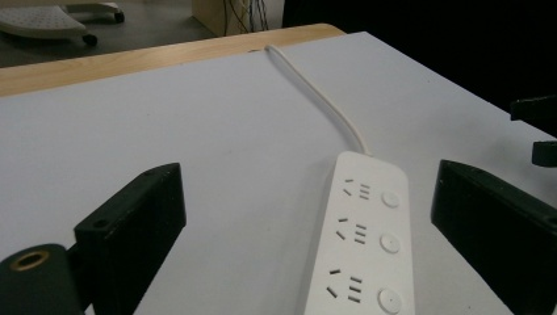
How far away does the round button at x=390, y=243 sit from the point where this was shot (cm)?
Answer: 20.5 centimeters.
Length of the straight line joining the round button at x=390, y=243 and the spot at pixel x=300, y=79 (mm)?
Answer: 273 millimeters.
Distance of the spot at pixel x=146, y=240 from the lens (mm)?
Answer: 74 millimeters.
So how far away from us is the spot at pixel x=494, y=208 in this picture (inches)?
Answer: 2.9 inches.
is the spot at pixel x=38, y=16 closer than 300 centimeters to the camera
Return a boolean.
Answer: True
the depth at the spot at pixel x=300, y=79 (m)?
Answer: 0.409 meters.
